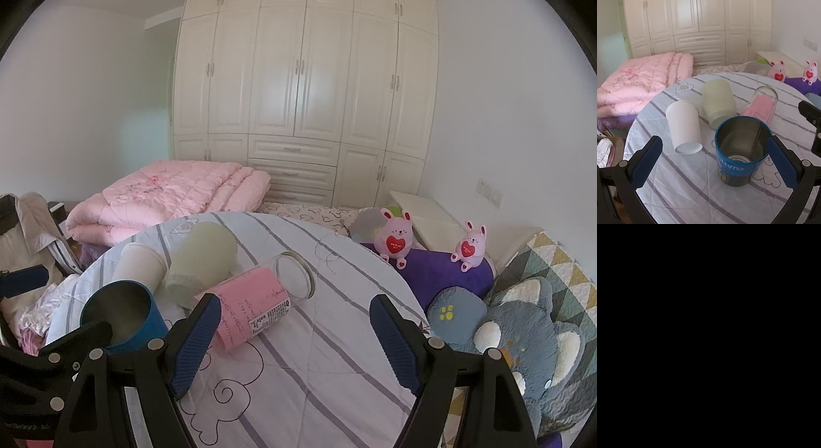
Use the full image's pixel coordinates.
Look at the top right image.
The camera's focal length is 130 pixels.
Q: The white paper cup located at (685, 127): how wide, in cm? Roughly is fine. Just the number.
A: 6
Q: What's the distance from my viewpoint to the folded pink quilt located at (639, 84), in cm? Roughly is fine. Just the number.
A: 80
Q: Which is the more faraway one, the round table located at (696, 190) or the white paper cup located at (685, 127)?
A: white paper cup
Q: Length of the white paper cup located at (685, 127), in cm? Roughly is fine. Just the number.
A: 11
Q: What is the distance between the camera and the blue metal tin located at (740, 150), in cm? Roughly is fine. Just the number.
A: 20
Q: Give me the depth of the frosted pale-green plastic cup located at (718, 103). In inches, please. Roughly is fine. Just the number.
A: 10
